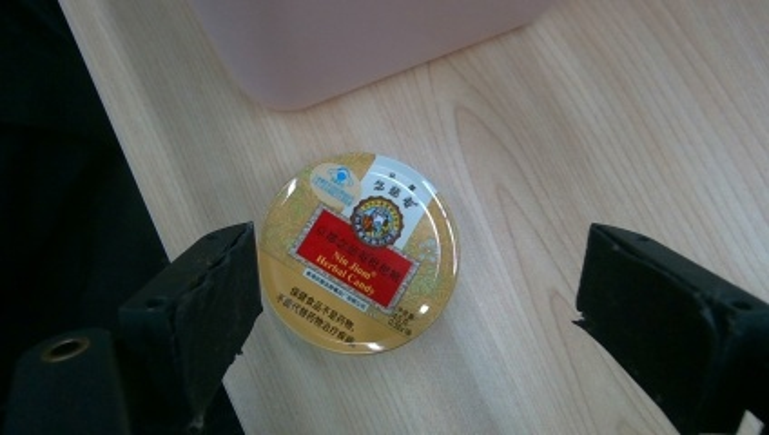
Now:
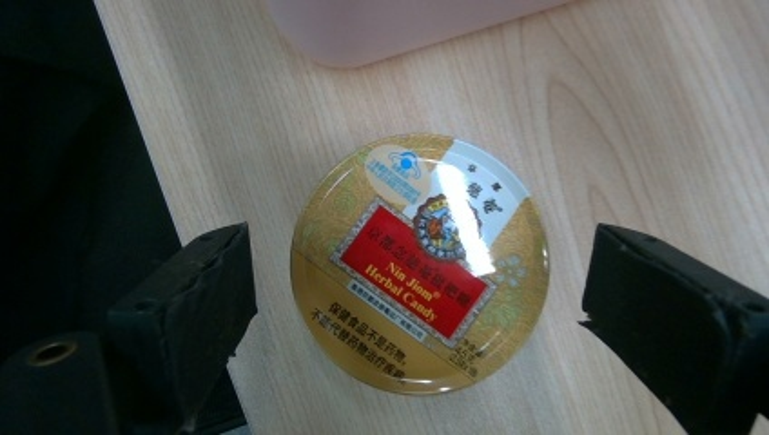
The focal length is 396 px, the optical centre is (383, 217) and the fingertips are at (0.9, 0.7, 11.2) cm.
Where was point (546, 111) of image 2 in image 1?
[456, 130]
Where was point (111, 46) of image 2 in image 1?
[106, 109]
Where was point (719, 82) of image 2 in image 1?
[585, 98]
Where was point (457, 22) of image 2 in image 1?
[376, 69]
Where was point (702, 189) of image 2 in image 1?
[585, 180]
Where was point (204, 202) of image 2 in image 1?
[186, 224]
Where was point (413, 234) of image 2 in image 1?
[351, 228]
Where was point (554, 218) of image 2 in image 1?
[470, 212]
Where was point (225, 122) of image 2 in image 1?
[201, 160]
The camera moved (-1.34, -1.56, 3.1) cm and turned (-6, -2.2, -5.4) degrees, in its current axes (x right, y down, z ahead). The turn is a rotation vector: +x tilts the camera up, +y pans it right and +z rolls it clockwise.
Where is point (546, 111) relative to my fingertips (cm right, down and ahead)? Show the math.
Same point in image 1: (456, 130)
Lens distortion: small
With the camera's turn undone = (456, 130) rotated by (6, 2.2, 5.4) degrees = (484, 93)
Parallax in x = 484 − 546 = -62 px
Pixels from centre = 484 − 383 = 101 px
Depth = (focal length × move right − pixels from centre × move ahead) ÷ parallax = (396 × (-1.34) − 101 × 3.1) ÷ (-62) = (-530.64 − 313.1) ÷ (-62) = -843.74 ÷ (-62) = 13.6 cm
Right of the camera = (x − centre x) × depth ÷ focal length = (546 − 383) × 13.6 ÷ 396 = 5.6 cm
Down from the camera = (y − centre y) × depth ÷ focal length = (111 − 217) × 13.6 ÷ 396 = -3.6 cm
Offset = (right, down, depth) − fingertips = (5.6, -3.6, 13.6) − (0.9, 0.7, 11.2) = (4.7, -4.3, 2.4) cm
Would the fingertips close on that exact spot? no
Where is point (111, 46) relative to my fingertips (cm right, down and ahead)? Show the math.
Same point in image 1: (106, 109)
Lens distortion: small
With the camera's turn undone = (106, 109) rotated by (6, 2.2, 5.4) degrees = (131, 41)
Parallax in x = 131 − 111 = 20 px
Pixels from centre = 131 − 383 = -252 px
Depth = (focal length × move right − pixels from centre × move ahead) ÷ parallax = (396 × (-1.34) − (-252) × 3.1) ÷ 20 = (-530.64 − (-781.2)) ÷ 20 = 250.56 ÷ 20 = 12.5 cm
Right of the camera ≈ -8.7 cm
Down from the camera ≈ -5.5 cm
Offset = (right, down, depth) − fingertips = (-8.7, -5.5, 12.5) − (0.9, 0.7, 11.2) = (-9.6, -6.2, 1.3) cm
Would the fingertips close on that exact spot? no
